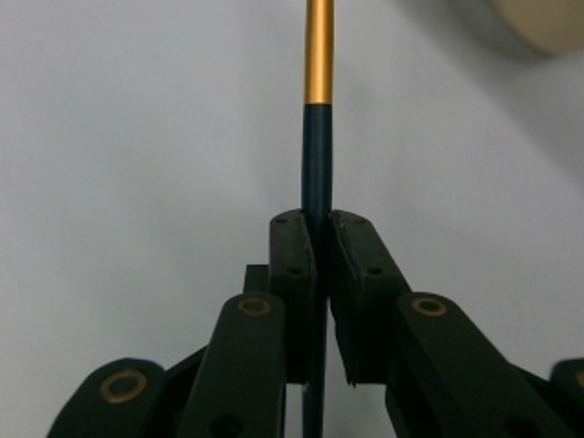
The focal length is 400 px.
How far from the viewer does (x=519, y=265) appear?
5.19 inches

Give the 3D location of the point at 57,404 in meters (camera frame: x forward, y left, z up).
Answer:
(0.130, 0.079, -0.062)

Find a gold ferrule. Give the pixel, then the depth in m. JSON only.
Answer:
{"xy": [316, 53], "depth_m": 0.083}

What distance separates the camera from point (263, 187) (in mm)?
135

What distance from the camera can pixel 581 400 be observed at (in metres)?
0.053

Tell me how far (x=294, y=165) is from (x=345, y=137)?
0.020 metres

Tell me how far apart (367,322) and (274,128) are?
0.271 feet

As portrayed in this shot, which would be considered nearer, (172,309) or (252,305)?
(252,305)

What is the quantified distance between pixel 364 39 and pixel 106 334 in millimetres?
135

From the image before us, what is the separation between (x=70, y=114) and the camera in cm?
13.8

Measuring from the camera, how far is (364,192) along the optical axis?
0.135 meters

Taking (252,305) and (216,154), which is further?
(216,154)

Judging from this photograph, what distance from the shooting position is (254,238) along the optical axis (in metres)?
0.134

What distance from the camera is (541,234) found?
13.3 centimetres

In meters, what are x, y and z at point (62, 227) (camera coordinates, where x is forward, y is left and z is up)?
(0.135, 0.080, -0.003)

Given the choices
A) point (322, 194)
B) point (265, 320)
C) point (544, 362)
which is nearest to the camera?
point (265, 320)

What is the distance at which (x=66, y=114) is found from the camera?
0.138 metres

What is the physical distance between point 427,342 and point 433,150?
0.089 m
